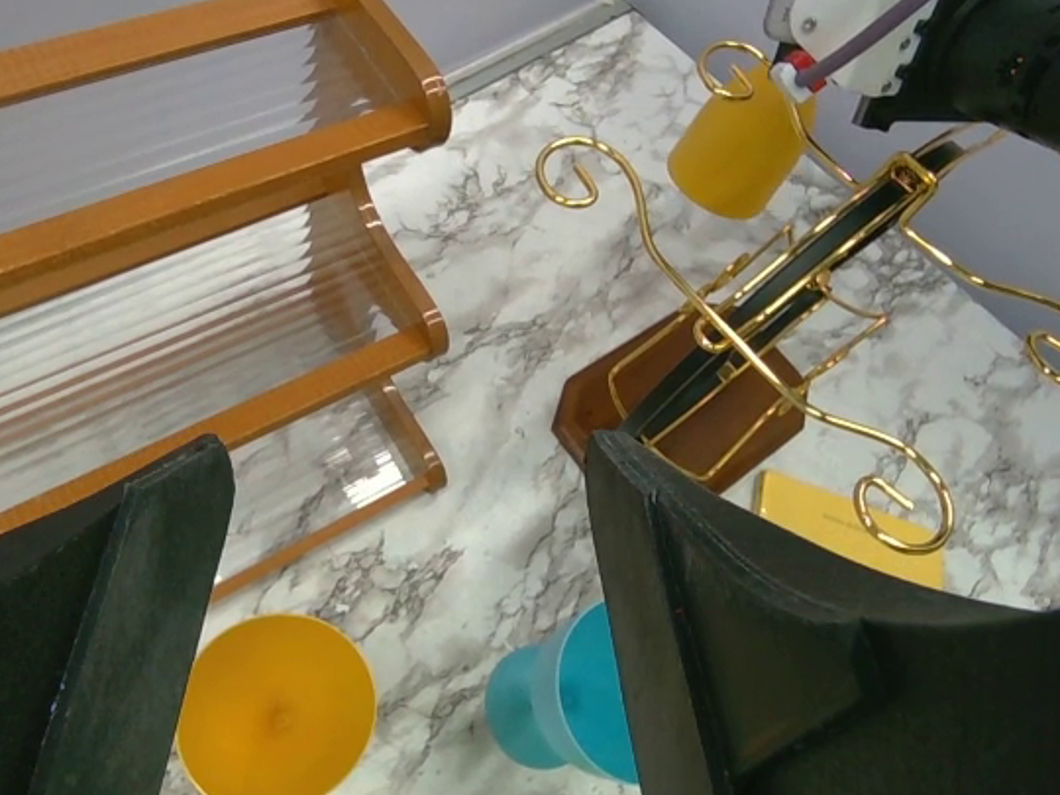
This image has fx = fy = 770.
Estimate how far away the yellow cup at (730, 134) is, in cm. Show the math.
Physical size ≈ 8.2 cm
Edge pixels: (699, 111), (788, 176)
Size in the image = √((788 − 699)² + (176 − 111)²) = 110 px
Distance from the camera = focal length × physical size / size in the image = 770 × 8.2 / 110 = 57.4 cm
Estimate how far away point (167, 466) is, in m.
0.120
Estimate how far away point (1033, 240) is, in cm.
70.1
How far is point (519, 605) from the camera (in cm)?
53.2
